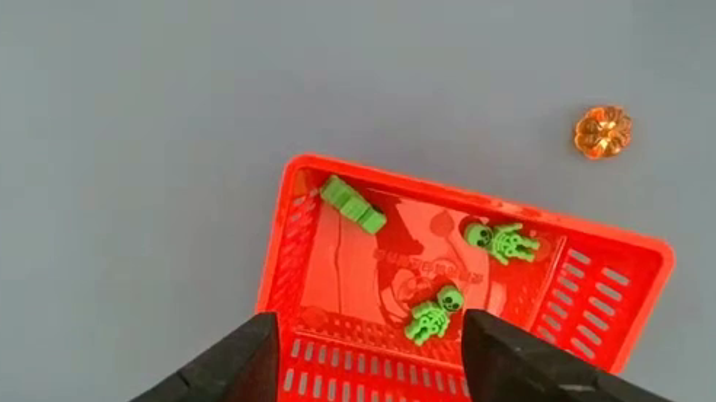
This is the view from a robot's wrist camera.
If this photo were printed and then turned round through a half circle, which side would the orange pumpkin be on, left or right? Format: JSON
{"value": "left"}
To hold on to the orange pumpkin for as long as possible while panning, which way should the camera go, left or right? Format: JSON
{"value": "right"}
